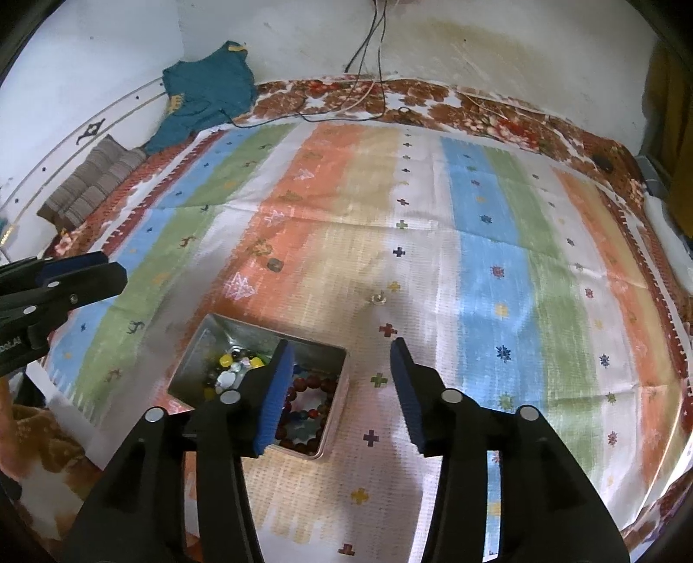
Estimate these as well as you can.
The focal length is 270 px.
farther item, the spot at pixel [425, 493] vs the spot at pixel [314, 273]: The spot at pixel [314, 273]
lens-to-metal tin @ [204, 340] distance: 22.3 centimetres
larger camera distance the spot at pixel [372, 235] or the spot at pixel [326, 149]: The spot at pixel [326, 149]
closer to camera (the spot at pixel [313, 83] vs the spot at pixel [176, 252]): The spot at pixel [176, 252]
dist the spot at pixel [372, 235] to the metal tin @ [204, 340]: 25.3 centimetres
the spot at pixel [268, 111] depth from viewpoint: 72.7 centimetres
